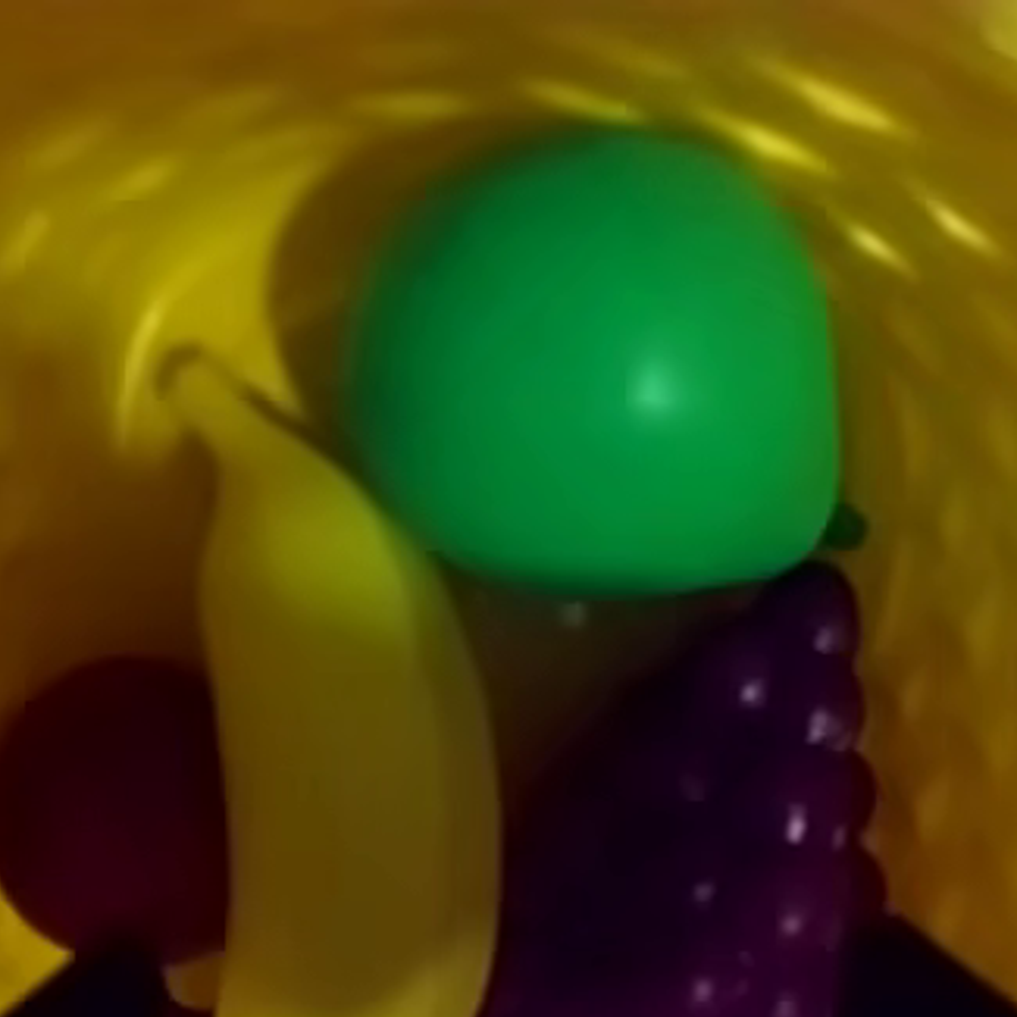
If the gripper drifted off the banana and ended up over the green fruit seen at [596, 414], which way did it drift, left or right? Right.
Which object has less sideways clearance from the picture's left border, the banana or the green fruit seen at [596, 414]? The banana.
